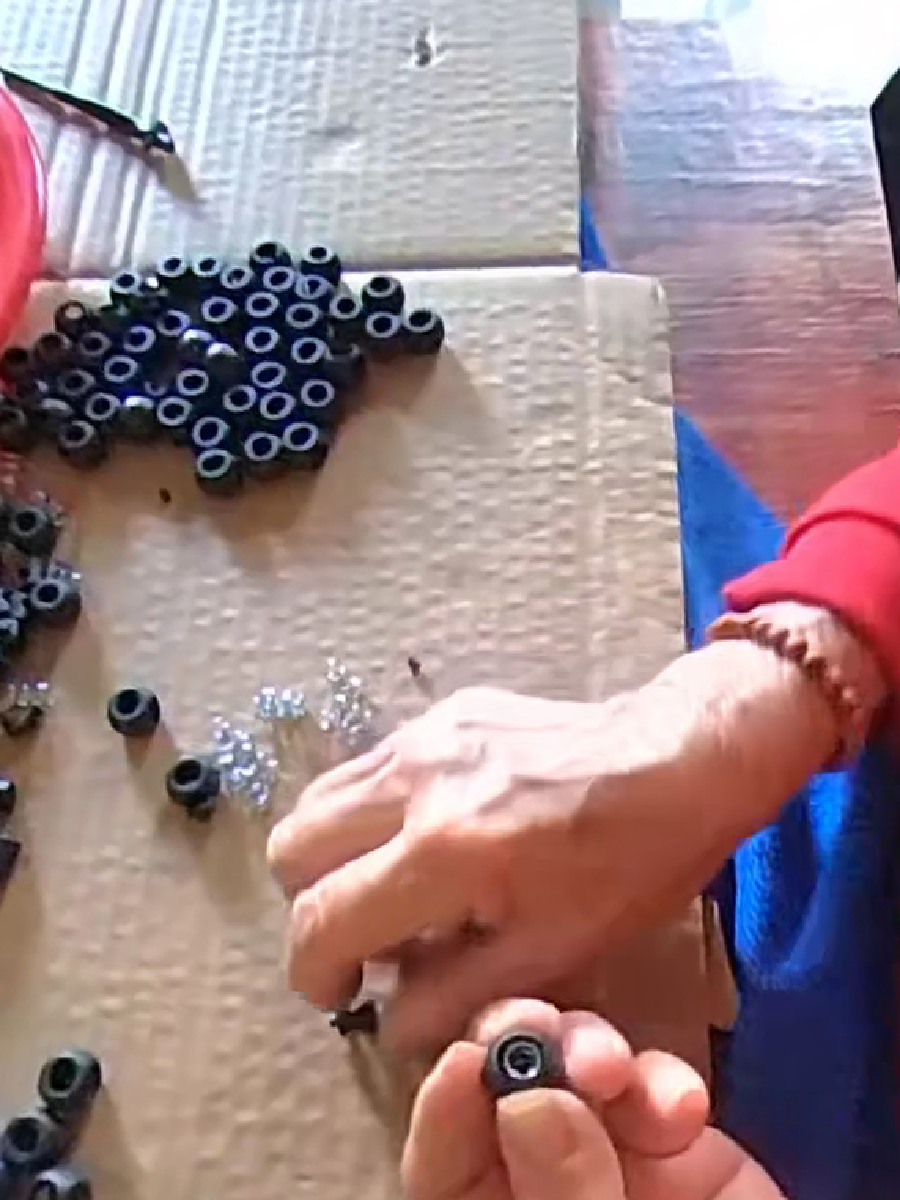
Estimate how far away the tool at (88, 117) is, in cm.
45.9
